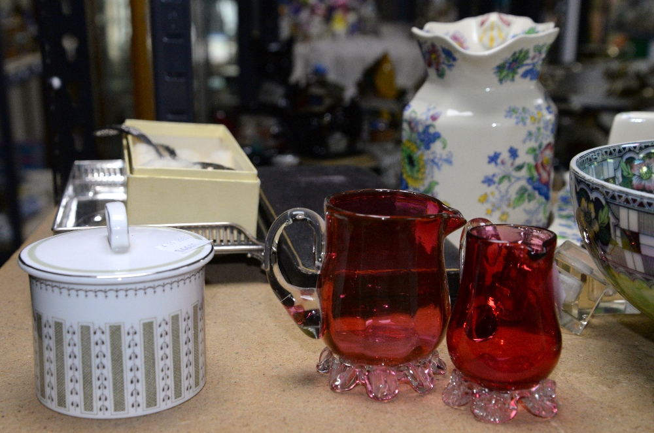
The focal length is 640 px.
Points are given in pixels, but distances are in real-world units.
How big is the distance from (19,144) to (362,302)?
6.70 feet

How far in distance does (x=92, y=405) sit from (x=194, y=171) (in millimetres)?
271

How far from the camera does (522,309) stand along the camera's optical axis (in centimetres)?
40

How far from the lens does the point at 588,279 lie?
1.77 ft

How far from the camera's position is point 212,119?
6.01 ft

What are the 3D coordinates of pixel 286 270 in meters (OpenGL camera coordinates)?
(-0.04, -0.05, -0.60)

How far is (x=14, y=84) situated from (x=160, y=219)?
4.75ft

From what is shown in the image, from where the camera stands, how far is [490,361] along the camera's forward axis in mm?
403

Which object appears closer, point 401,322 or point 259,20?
point 401,322

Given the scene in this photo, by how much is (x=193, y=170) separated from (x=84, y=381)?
0.27 metres

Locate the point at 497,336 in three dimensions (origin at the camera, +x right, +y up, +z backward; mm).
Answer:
(109, -76, -407)

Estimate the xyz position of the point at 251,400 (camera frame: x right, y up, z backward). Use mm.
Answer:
(-51, -126, -435)

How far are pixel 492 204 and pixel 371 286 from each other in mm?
338

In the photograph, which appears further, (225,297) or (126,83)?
(126,83)

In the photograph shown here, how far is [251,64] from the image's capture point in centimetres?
226

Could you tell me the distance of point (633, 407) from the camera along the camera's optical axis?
1.42 feet

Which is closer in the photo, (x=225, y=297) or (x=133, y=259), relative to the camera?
(x=133, y=259)

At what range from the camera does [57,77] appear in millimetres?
894

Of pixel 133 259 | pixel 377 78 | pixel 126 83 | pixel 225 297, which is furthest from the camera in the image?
pixel 126 83

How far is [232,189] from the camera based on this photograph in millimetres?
625

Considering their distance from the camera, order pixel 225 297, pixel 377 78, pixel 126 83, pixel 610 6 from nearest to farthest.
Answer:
pixel 225 297 < pixel 377 78 < pixel 126 83 < pixel 610 6

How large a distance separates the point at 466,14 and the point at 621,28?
0.90m

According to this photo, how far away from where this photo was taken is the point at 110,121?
2113 mm
